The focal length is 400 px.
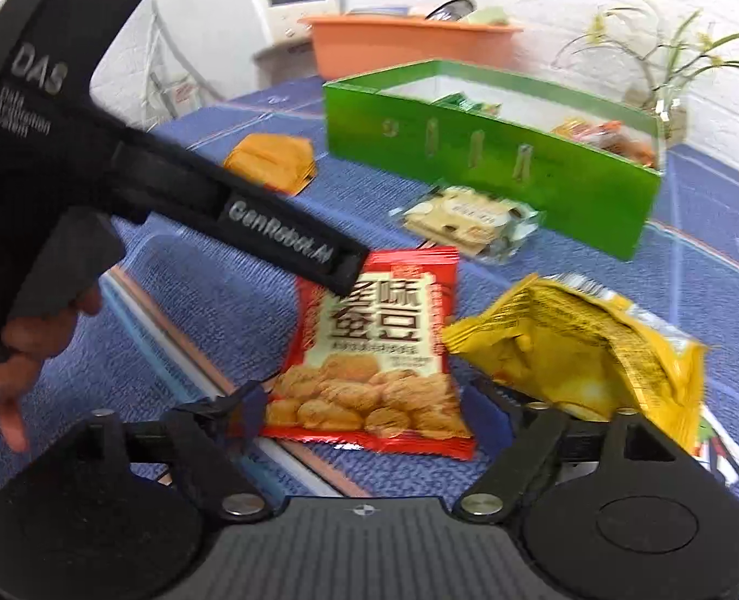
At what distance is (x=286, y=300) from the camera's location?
8.58 inches

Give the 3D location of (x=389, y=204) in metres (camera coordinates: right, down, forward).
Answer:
(0.014, -0.070, 0.293)

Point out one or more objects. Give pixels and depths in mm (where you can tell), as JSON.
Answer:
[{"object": "white packet", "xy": [723, 445]}, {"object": "crumpled yellow packet", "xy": [581, 346], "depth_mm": 128}, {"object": "red snack packet", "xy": [379, 346], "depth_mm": 160}]

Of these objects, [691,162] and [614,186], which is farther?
[691,162]

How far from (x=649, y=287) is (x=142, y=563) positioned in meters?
0.29

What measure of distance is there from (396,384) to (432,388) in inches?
0.53

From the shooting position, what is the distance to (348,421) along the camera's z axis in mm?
144

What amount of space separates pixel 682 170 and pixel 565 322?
18.00 inches

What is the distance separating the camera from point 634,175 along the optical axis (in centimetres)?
20.4

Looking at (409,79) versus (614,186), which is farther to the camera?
(409,79)

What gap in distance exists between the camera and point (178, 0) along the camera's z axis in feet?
2.21

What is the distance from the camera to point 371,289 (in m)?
0.18

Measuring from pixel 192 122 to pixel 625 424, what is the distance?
568mm

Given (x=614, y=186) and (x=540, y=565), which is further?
(x=614, y=186)

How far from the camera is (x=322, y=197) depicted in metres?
0.30

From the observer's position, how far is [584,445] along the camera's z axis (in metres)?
0.08

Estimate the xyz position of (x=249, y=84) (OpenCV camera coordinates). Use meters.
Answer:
(-0.246, -0.440, 0.720)

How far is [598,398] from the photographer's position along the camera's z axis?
0.13m
